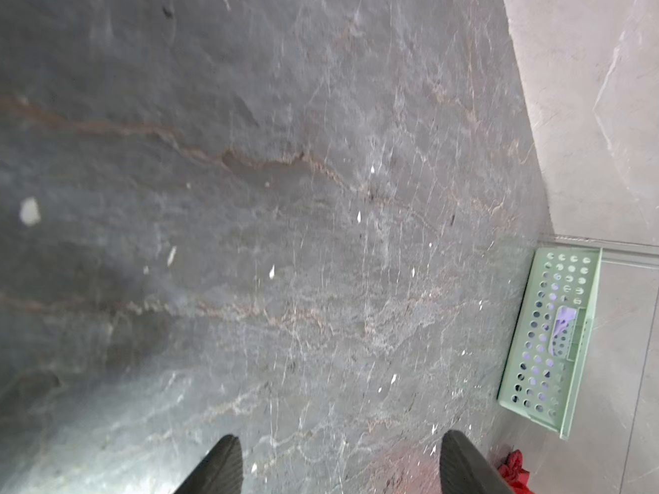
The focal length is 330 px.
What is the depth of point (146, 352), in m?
0.101
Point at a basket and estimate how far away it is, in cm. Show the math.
Location: (540, 385)
Edges: (532, 420), (574, 247)
Span in pixels = sqrt((574 - 532)^2 + (420 - 247)^2) = 178 px
Physical span: about 24.2 cm
Depth = focal length * physical span / span in pixels = 330 * 24.2 / 178 = 44.9 cm
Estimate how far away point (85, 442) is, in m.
0.093
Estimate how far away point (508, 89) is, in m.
0.318
